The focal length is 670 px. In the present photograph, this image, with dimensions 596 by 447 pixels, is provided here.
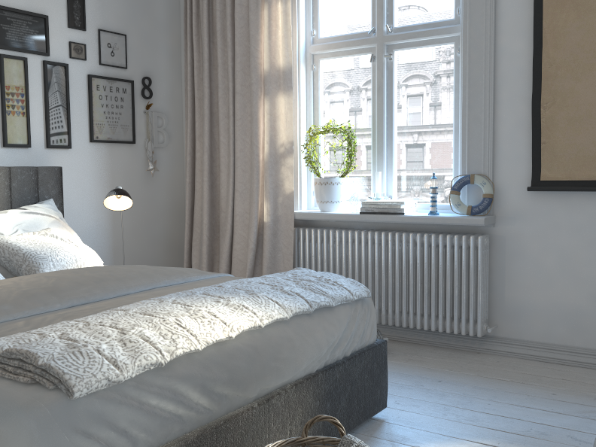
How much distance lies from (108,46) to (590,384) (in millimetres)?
3356

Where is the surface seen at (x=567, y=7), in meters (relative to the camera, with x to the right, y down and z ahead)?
(1.32, -1.06, 3.32)

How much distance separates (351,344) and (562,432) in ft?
2.90

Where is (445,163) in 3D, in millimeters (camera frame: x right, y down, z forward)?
(857, -347, 3890)

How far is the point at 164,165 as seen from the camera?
4.68 metres

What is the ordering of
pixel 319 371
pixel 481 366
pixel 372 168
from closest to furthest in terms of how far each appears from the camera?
pixel 319 371, pixel 481 366, pixel 372 168

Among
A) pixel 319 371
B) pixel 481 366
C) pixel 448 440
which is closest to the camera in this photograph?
pixel 319 371

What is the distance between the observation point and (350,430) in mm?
2466

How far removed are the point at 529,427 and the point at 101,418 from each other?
1.77 m

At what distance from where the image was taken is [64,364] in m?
1.49

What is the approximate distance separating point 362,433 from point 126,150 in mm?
2621

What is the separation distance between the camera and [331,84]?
427 cm

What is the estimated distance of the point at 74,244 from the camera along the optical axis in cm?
326

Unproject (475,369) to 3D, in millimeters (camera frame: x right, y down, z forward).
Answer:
(891, 733, 3356)

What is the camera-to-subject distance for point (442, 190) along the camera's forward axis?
3.91 m

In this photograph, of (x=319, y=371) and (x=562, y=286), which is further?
(x=562, y=286)

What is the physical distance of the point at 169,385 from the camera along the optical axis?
1666 millimetres

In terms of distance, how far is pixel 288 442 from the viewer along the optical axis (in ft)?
5.78

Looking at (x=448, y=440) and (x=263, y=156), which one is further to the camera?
(x=263, y=156)

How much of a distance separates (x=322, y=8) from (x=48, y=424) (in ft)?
11.3

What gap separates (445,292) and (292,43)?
1823 millimetres

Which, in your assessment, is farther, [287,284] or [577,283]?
[577,283]

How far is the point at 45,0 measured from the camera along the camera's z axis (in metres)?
3.83
